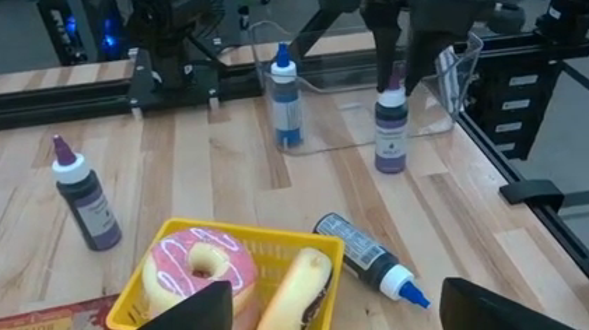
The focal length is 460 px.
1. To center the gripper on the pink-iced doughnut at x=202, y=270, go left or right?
Left
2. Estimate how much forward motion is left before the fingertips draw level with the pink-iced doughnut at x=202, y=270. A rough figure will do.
22 centimeters
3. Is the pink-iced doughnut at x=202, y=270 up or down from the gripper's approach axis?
Down
